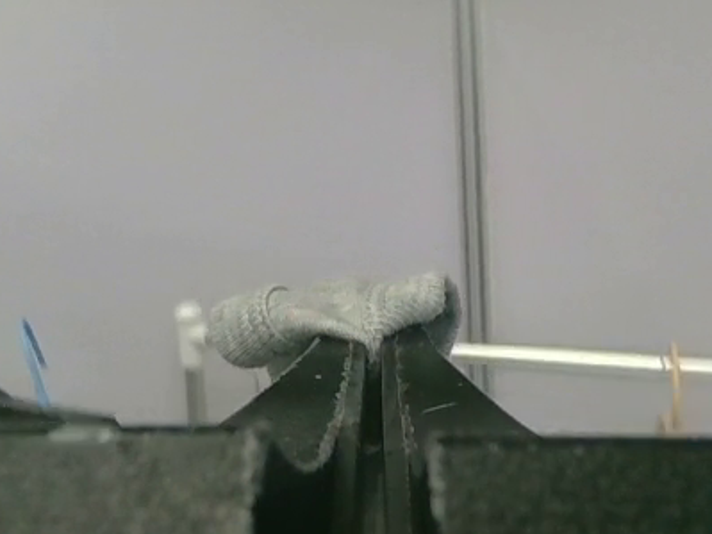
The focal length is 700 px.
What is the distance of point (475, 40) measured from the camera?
37.84 inches

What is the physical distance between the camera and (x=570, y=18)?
82.2cm

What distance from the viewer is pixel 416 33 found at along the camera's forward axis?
0.935 meters

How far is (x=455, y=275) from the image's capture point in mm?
1020

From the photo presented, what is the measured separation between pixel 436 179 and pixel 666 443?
964mm

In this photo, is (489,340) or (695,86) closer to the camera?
(695,86)

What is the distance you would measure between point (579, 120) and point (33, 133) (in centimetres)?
62.4

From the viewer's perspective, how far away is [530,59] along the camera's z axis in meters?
0.884

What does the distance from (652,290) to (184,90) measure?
1.920 feet

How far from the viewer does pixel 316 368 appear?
101 mm

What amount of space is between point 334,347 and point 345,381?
0.57 inches

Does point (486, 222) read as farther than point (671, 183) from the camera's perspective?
Yes

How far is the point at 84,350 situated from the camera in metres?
0.790

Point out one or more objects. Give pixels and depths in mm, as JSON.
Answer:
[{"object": "bunched grey strap", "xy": [327, 313], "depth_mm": 127}]

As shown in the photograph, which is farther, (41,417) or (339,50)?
(339,50)

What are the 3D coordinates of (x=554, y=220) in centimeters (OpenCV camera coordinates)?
(25.7, -6.1, 89.5)

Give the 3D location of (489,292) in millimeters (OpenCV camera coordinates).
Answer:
(198, 36, 1027)

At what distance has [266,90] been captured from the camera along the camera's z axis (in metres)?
0.856
